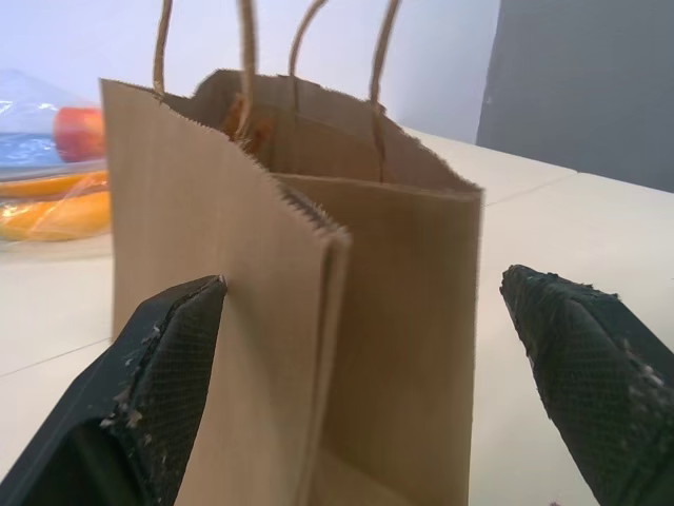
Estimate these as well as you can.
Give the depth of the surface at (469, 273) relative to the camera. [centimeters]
approx. 10.7 centimeters
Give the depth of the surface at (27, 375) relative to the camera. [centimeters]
approx. 24.9 centimeters
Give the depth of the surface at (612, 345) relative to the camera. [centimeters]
approx. 6.5 centimeters
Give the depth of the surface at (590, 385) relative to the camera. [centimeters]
approx. 7.0 centimeters
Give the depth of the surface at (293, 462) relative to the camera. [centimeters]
approx. 9.3 centimeters
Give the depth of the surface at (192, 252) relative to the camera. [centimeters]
approx. 12.3 centimeters
